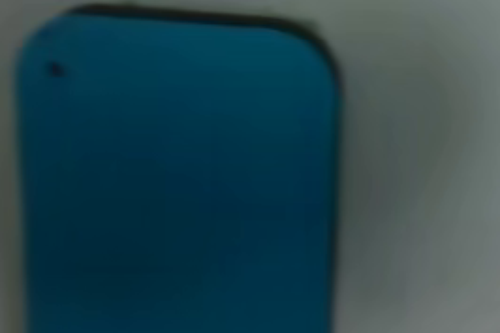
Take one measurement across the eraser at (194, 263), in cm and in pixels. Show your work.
True size: about 5.2 cm
Edge pixels: (25, 263), (333, 263)
Size in the image = 333 - 25 = 308 px
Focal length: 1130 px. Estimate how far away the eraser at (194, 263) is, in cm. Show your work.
Depth = focal length * true size / size in the image = 1130 * 5.2 / 308 = 19.1 cm
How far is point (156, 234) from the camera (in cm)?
18.7
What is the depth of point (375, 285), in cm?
18.9
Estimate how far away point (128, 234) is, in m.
0.187
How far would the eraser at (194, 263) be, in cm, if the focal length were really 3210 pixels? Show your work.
Depth = focal length * true size / size in the image = 3210 * 5.2 / 308 = 54.2 cm
